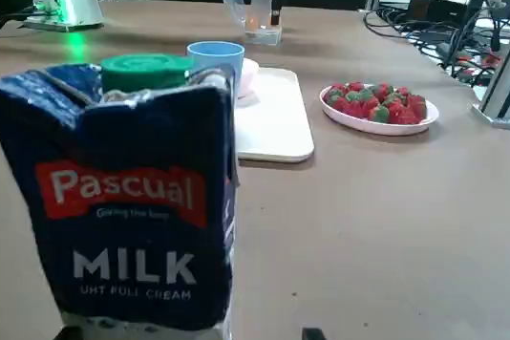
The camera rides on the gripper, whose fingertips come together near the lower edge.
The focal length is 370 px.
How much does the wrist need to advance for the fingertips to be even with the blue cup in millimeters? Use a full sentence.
Only counting the approach direction, the blue cup is forward of the fingertip plane by 345 millimetres.
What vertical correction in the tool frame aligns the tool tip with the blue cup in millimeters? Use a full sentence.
In the end effector frame, the vertical misalignment between the approach axis and the blue cup is 203 millimetres up.
